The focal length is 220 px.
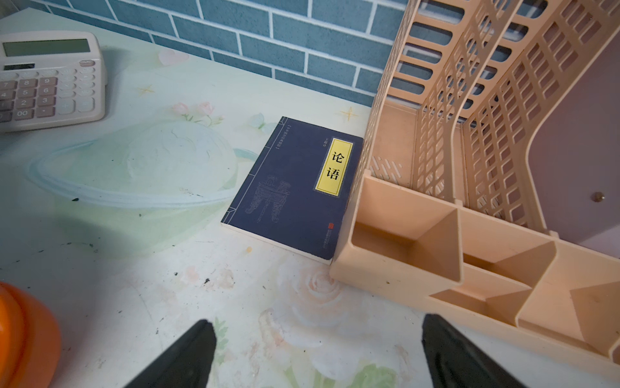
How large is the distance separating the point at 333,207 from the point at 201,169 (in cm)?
17.9

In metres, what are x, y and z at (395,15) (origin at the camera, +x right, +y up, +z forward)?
(0.118, 0.249, 0.313)

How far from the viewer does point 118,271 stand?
0.708 ft

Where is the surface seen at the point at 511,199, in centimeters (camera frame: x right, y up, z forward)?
(22.3, 0.2, 24.5)

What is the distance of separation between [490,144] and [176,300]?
0.43m

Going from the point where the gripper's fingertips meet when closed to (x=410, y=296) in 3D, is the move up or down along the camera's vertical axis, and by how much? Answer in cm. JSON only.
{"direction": "down", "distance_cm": 3.1}

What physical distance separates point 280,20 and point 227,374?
1.466 feet

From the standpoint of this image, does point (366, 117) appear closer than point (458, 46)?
No

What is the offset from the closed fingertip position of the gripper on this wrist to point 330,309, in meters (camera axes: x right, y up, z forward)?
(0.017, -0.051, 0.126)

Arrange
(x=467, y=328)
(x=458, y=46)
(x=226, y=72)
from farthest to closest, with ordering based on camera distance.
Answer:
(x=226, y=72), (x=458, y=46), (x=467, y=328)

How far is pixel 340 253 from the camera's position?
0.589 ft

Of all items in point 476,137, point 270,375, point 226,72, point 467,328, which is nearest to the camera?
point 270,375

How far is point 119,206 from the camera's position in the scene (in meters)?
0.25

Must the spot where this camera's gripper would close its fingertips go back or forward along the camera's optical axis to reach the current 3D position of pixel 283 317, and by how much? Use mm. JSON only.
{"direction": "forward", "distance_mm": 118}

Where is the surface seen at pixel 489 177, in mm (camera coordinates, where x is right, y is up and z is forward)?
(234, 30, 290)

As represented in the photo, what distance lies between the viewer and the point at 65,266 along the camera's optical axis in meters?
0.21

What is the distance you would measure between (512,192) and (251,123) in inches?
13.83

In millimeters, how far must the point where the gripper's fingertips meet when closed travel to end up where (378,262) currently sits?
82

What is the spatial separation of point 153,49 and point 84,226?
0.34 meters

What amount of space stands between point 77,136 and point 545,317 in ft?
1.90

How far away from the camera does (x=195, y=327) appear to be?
0.296 ft

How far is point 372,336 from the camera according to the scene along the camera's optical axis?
0.701 feet

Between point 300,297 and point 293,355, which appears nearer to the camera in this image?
point 293,355

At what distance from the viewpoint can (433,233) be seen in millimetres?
210

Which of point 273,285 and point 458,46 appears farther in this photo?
point 458,46

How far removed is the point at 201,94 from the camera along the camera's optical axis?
35.8cm

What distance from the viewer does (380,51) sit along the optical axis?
35.2 cm
